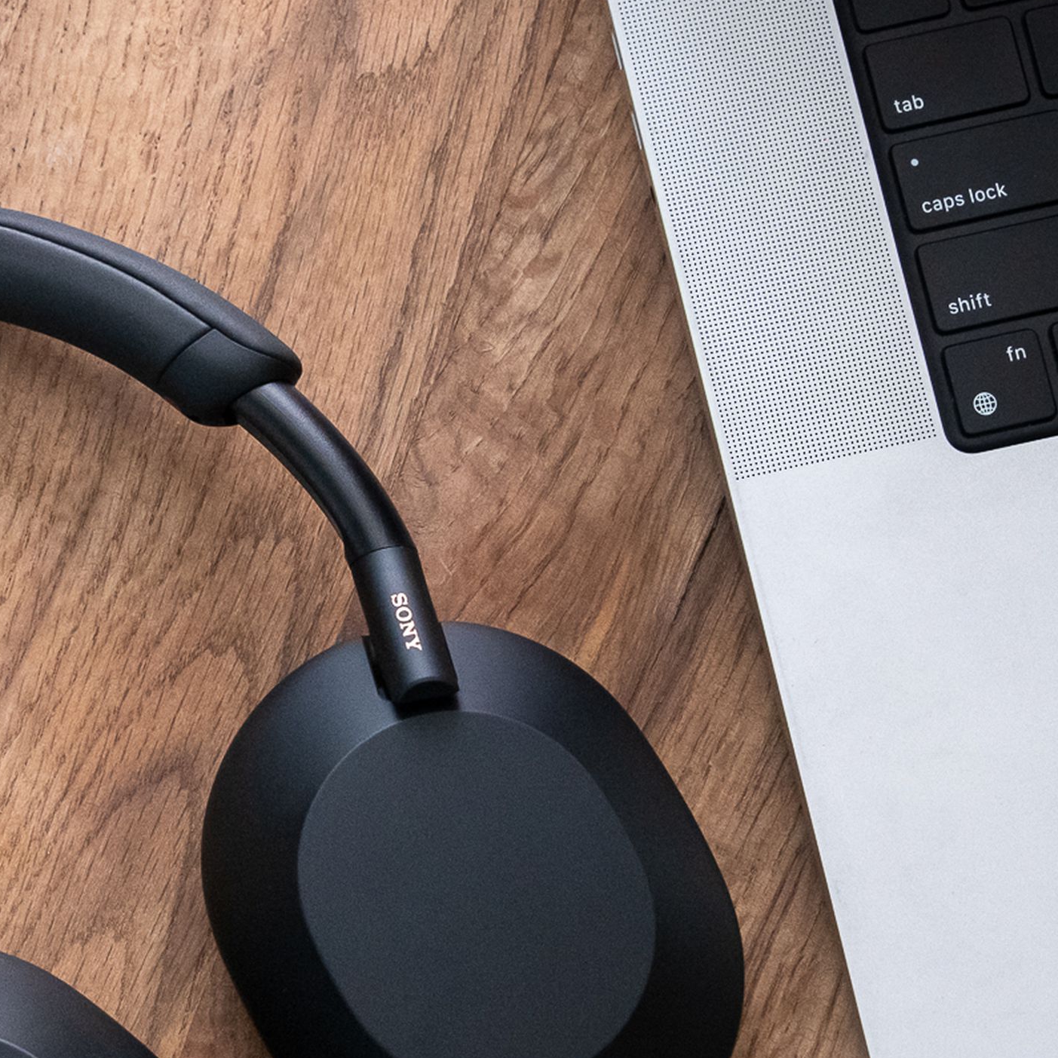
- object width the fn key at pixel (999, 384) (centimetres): 1.7
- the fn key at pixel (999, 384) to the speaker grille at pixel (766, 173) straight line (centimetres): 5.6
